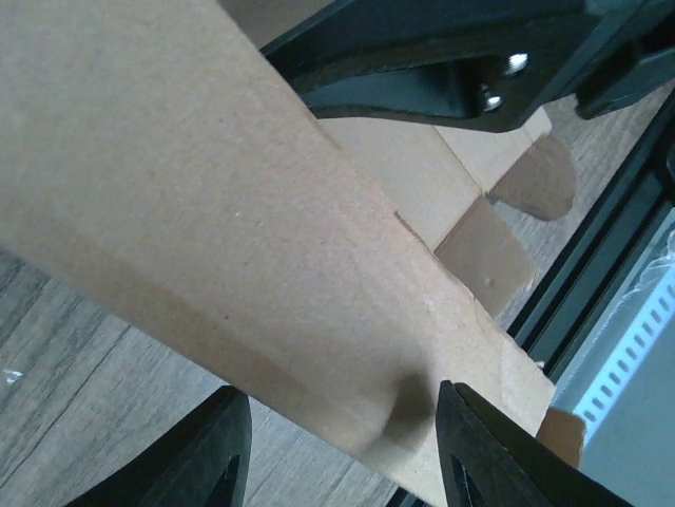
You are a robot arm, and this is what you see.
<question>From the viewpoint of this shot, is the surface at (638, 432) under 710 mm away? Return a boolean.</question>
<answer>True</answer>
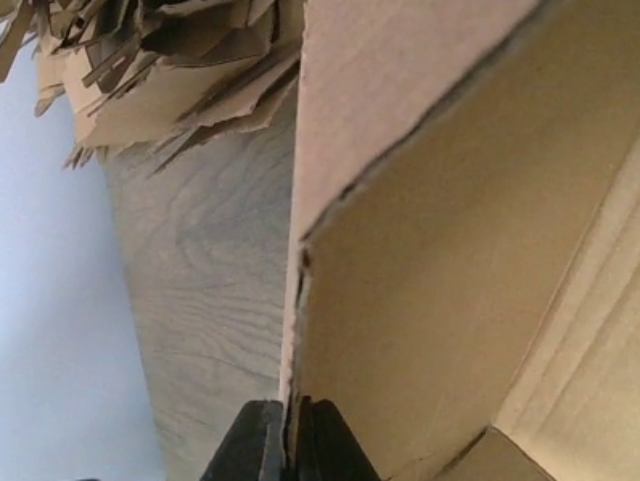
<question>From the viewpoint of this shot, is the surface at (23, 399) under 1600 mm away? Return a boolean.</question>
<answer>True</answer>
